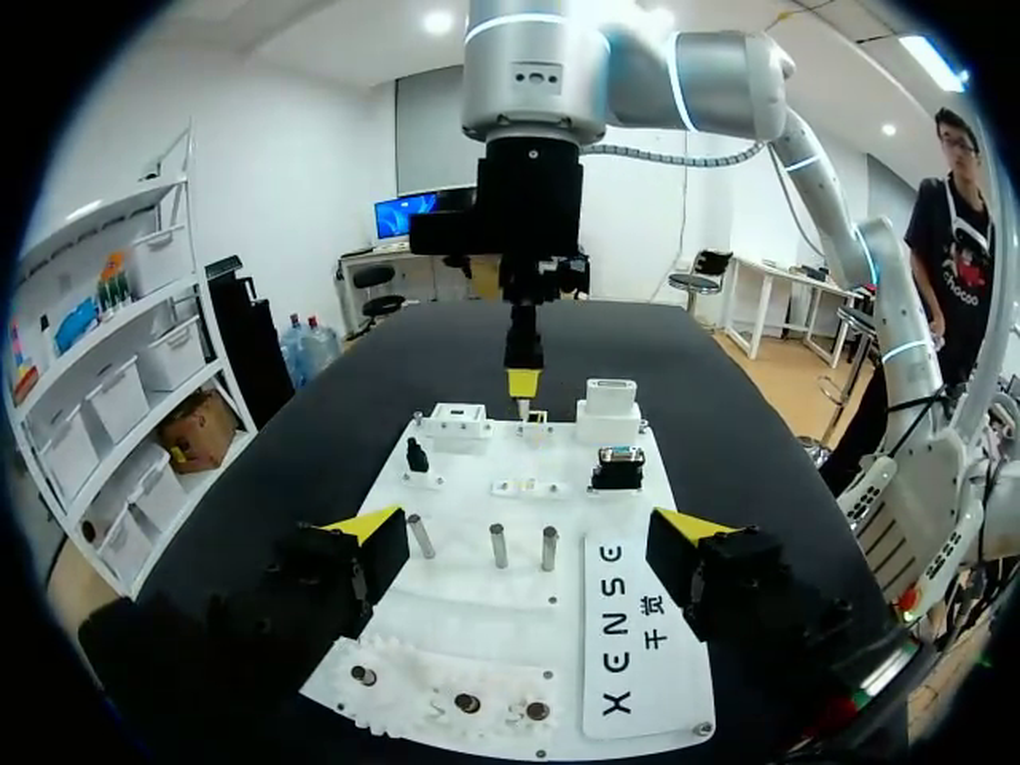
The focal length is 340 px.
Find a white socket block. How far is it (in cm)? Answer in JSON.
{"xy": [611, 397], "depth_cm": 29.6}
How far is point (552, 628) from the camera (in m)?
0.159
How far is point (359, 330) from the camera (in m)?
2.632
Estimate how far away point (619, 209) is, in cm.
261.1
